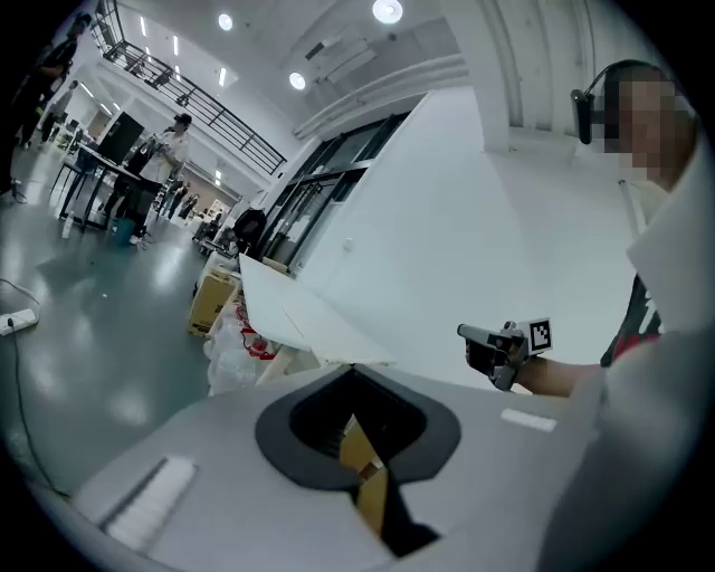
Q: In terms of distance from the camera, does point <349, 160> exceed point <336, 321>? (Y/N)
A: Y
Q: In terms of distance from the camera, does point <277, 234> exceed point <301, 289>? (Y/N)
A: Y
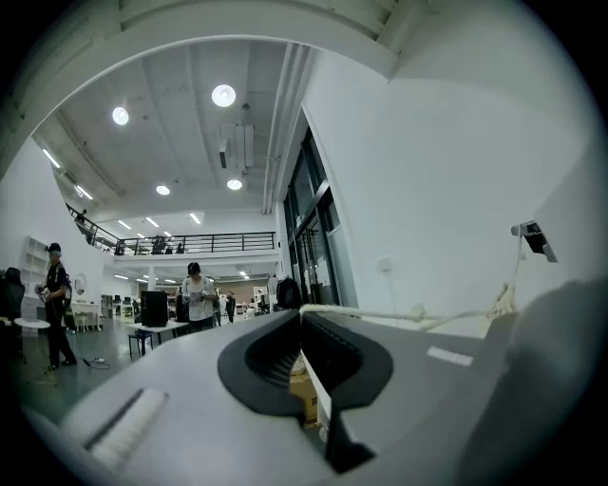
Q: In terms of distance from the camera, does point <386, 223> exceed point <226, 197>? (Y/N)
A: N
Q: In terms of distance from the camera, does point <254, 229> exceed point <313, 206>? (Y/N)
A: Y
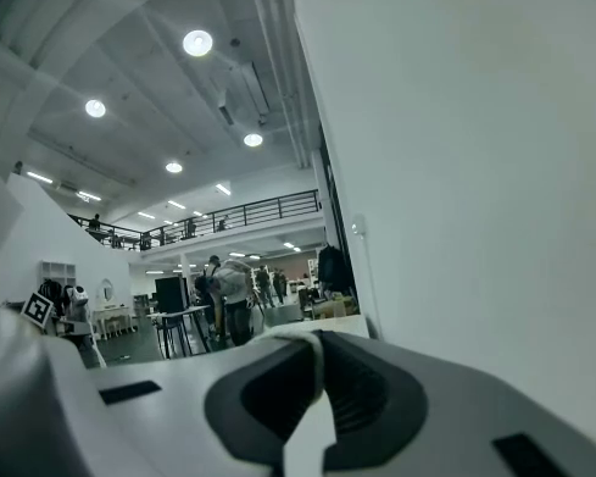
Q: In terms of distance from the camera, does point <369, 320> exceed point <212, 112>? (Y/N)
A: N
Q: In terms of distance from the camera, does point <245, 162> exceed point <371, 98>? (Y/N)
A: Y
